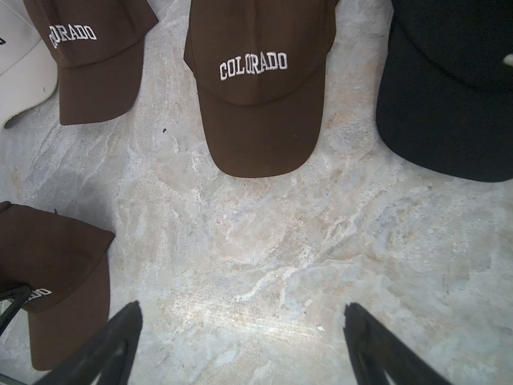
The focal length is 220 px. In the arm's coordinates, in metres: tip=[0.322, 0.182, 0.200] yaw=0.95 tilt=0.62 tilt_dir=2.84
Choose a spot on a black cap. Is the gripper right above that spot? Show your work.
Black cap: pixel (471, 100)
Going straight down, the gripper lands at: (279, 252)
Error right in the image ≈ 0.194 m
Error up in the image ≈ 0.148 m
Image right, in the arm's axes = (cos(yaw), sin(yaw)) = (cos(0.95), sin(0.95)) = (0.582, 0.813)
Image up, in the arm's axes = (-sin(yaw), cos(yaw)) = (-0.813, 0.582)
Move = error right × image right + error up × image up = 0.194 × (0.582, 0.813) + 0.148 × (-0.813, 0.582) = (-0.007, 0.244) m
Target = tip + move = (0.322, 0.182) + (-0.007, 0.244) = (0.315, 0.426) m
Distance to move = √((-0.007)² + 0.244²) = 0.244 m
Lined up (within 0.02 m)? 0.244 ≥ 0.02, so no
